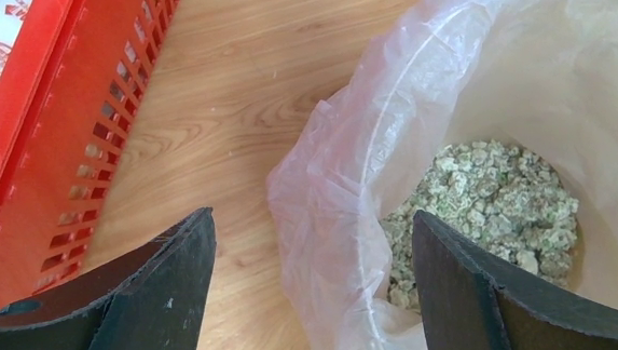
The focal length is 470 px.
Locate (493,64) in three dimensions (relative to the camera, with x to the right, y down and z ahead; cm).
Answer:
(11.2, -6.7, 27.9)

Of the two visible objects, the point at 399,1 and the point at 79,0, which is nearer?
the point at 79,0

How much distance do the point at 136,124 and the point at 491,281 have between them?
0.38m

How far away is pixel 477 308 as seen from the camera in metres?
0.09

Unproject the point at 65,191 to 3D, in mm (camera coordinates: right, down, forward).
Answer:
(-151, 10, 291)

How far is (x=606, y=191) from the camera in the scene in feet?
1.08

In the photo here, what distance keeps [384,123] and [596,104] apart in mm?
202

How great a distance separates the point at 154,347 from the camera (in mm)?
95

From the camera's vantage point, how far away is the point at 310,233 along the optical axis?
0.20 m

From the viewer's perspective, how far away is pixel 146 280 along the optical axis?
0.293ft

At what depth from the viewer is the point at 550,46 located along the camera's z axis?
0.26 metres

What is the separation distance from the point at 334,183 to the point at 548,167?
0.28m

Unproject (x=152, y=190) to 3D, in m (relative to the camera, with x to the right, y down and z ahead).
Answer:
(-0.137, 0.014, 0.412)

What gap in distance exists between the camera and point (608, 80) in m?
0.28

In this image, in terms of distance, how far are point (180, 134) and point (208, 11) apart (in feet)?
0.39

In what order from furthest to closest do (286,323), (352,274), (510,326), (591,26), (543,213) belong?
1. (286,323)
2. (543,213)
3. (591,26)
4. (352,274)
5. (510,326)

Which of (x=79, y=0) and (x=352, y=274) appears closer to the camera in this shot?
(x=352, y=274)

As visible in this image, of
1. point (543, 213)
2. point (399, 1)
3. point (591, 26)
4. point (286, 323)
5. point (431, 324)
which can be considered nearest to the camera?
point (431, 324)

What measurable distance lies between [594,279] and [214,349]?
1.000ft

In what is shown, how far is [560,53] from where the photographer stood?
10.63 inches

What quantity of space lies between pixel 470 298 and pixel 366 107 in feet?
0.34

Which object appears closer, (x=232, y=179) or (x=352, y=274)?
(x=352, y=274)

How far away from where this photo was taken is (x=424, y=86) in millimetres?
183
